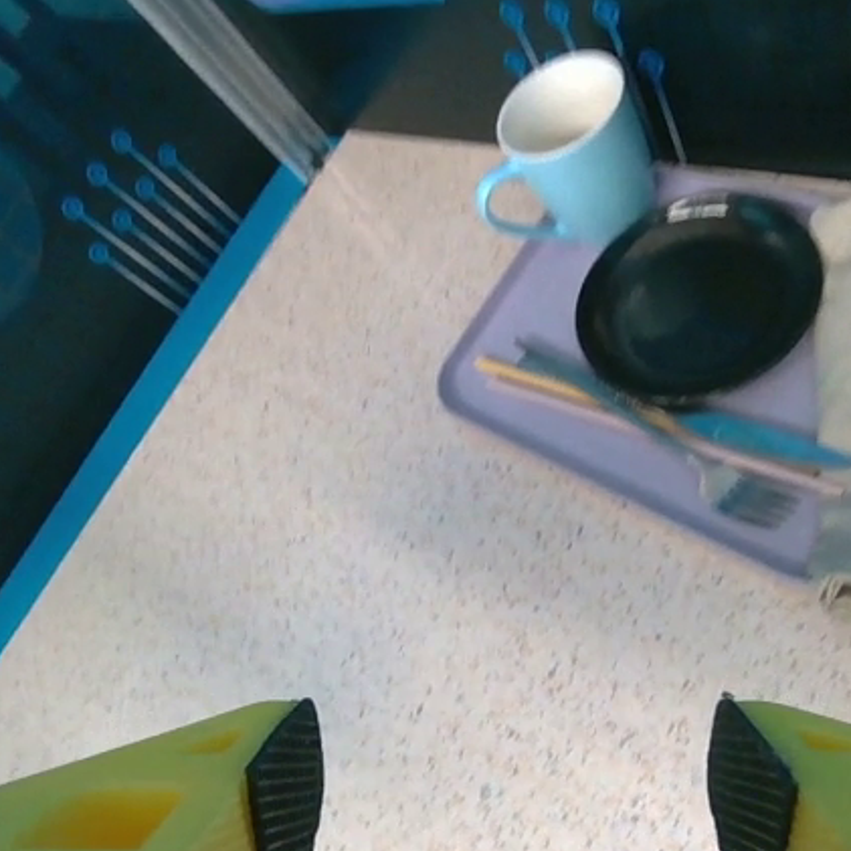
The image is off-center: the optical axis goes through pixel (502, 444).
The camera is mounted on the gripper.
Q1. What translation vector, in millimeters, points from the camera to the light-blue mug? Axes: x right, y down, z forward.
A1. 37, -167, 468

